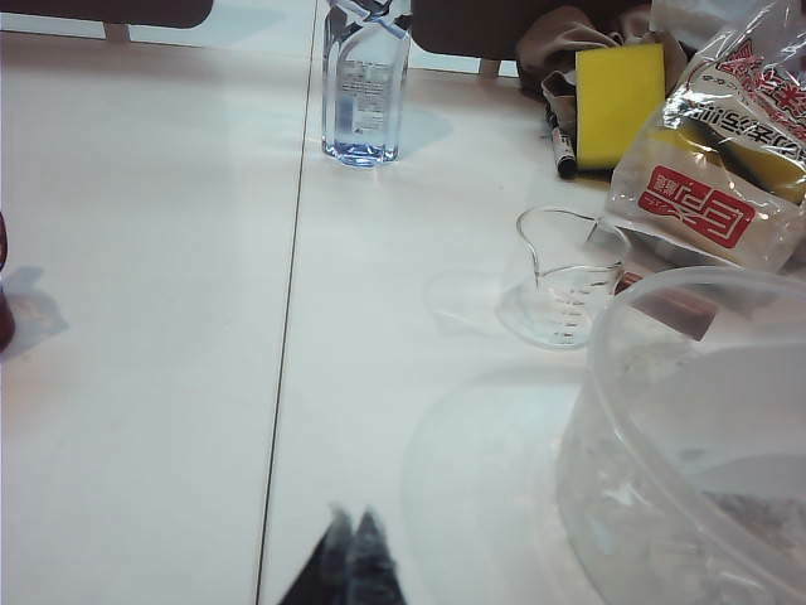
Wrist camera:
[INFO] fingertips → the packaged bag @ (x=709, y=182): 32.7 cm
